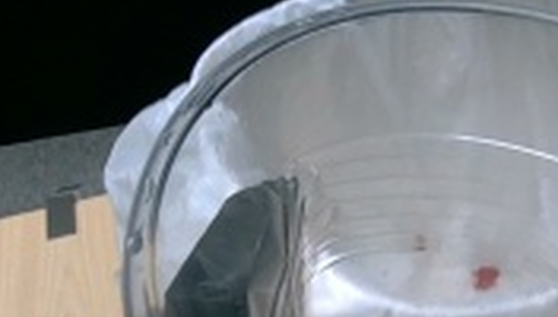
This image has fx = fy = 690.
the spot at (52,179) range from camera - 61.7 inches.
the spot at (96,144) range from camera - 64.4 inches.
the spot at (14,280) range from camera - 20.7 inches.
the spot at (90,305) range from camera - 19.6 inches.
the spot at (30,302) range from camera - 20.0 inches.
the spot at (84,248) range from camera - 21.3 inches.
